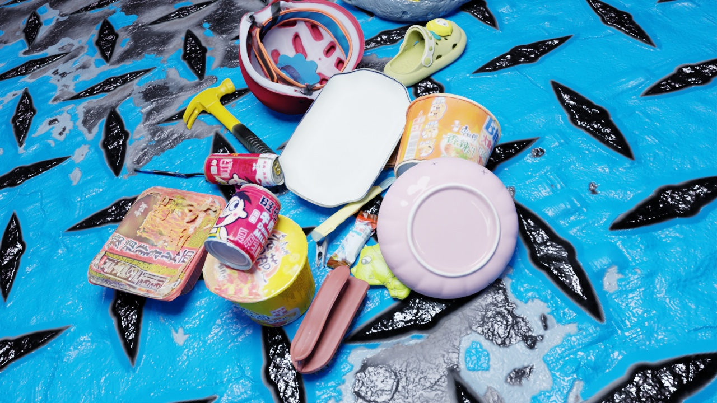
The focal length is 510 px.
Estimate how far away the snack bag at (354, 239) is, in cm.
77.0
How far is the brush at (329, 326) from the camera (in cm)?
67.5
